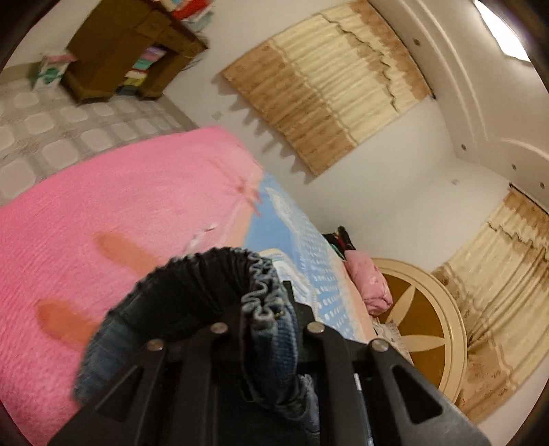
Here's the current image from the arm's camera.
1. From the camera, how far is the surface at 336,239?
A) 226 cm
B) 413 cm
A) 226 cm
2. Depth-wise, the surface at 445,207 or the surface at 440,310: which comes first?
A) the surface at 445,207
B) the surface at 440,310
B) the surface at 440,310
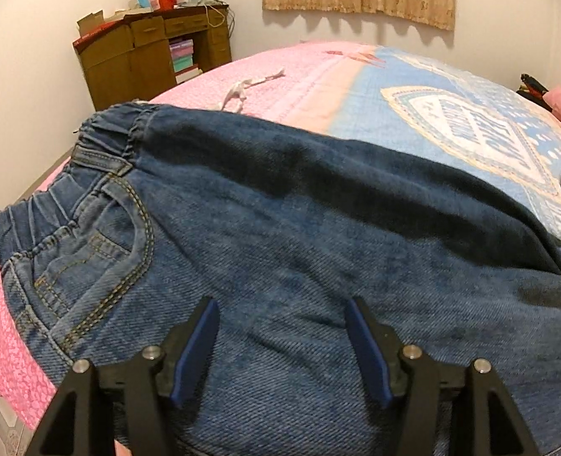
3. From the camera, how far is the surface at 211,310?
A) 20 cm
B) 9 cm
B) 9 cm
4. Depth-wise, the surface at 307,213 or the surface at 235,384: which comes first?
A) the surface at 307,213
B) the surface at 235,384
B) the surface at 235,384
